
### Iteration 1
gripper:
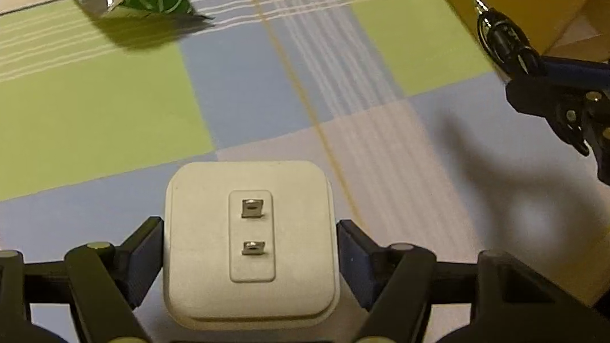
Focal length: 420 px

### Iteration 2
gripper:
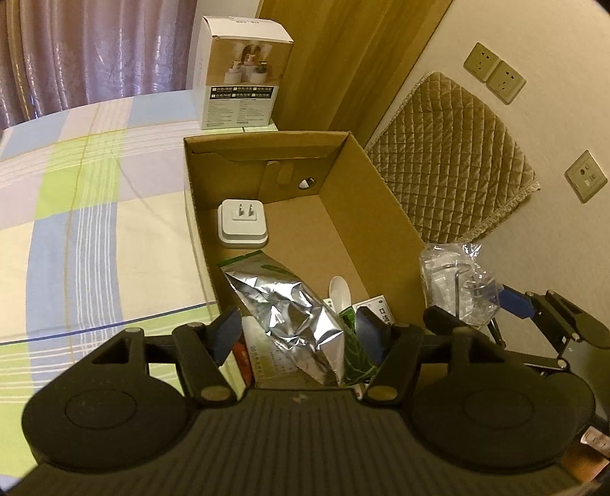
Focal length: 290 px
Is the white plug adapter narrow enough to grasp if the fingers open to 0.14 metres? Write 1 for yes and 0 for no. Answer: 1
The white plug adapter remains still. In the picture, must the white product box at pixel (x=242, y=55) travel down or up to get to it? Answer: Down.
